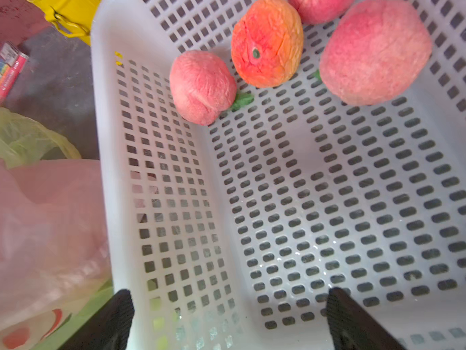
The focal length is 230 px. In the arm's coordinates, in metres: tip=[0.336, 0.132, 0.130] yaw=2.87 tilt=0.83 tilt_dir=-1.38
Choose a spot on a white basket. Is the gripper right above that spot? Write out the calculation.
White basket: pixel (392, 200)
Going straight down, the gripper lands at: (286, 270)
Offset right in the image ≈ 0.084 m
Offset up in the image ≈ 0.052 m
Image right, in the arm's axes = (cos(yaw), sin(yaw)) = (cos(2.87), sin(2.87)) = (-0.963, 0.268)
Image up, in the arm's axes = (-sin(yaw), cos(yaw)) = (-0.268, -0.963)
Move = offset right × image right + offset up × image up = 0.084 × (-0.963, 0.268) + 0.052 × (-0.268, -0.963) = (-0.095, -0.028) m
Goal = tip + move = (0.336, 0.132) + (-0.095, -0.028) = (0.241, 0.104) m
Length of the move = √((-0.095)² + (-0.028)²) = 0.099 m
Lined up (within 0.02 m)? 0.099 ≥ 0.02, so no
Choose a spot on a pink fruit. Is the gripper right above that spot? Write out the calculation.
Pink fruit: pixel (379, 46)
Going straight down, the gripper lands at: (286, 270)
Offset right in the image ≈ 0.080 m
Offset up in the image ≈ 0.138 m
Image right, in the arm's axes = (cos(yaw), sin(yaw)) = (cos(2.87), sin(2.87)) = (-0.963, 0.268)
Image up, in the arm's axes = (-sin(yaw), cos(yaw)) = (-0.268, -0.963)
Move = offset right × image right + offset up × image up = 0.080 × (-0.963, 0.268) + 0.138 × (-0.268, -0.963) = (-0.114, -0.111) m
Goal = tip + move = (0.336, 0.132) + (-0.114, -0.111) = (0.222, 0.021) m
Length of the move = √((-0.114)² + (-0.111)²) = 0.159 m
Lined up (within 0.02 m)? 0.159 ≥ 0.02, so no
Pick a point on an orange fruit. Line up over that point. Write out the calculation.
Orange fruit: pixel (269, 33)
Going straight down, the gripper lands at: (286, 270)
Offset right in the image ≈ 0.008 m, ignoring height (the point only appears left of the landing spot because of the viewpoint)
Offset up in the image ≈ 0.176 m
Image right, in the arm's axes = (cos(yaw), sin(yaw)) = (cos(2.87), sin(2.87)) = (-0.963, 0.268)
Image up, in the arm's axes = (-sin(yaw), cos(yaw)) = (-0.268, -0.963)
Move = offset right × image right + offset up × image up = 0.008 × (-0.963, 0.268) + 0.176 × (-0.268, -0.963) = (-0.055, -0.167) m
Goal = tip + move = (0.336, 0.132) + (-0.055, -0.167) = (0.281, -0.035) m
Length of the move = √((-0.055)² + (-0.167)²) = 0.176 m
Lined up already (within 0.02 m)? 0.176 ≥ 0.02, so no
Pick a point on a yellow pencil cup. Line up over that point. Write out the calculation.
Yellow pencil cup: pixel (69, 1)
Going straight down, the gripper lands at: (286, 270)
Offset right in the image ≈ -0.210 m
Offset up in the image ≈ 0.269 m
Image right, in the arm's axes = (cos(yaw), sin(yaw)) = (cos(2.87), sin(2.87)) = (-0.963, 0.268)
Image up, in the arm's axes = (-sin(yaw), cos(yaw)) = (-0.268, -0.963)
Move = offset right × image right + offset up × image up = -0.210 × (-0.963, 0.268) + 0.269 × (-0.268, -0.963) = (0.130, -0.315) m
Goal = tip + move = (0.336, 0.132) + (0.130, -0.315) = (0.466, -0.183) m
Length of the move = √(0.130² + (-0.315)²) = 0.341 m
Lined up already (within 0.02 m)? 0.341 ≥ 0.02, so no
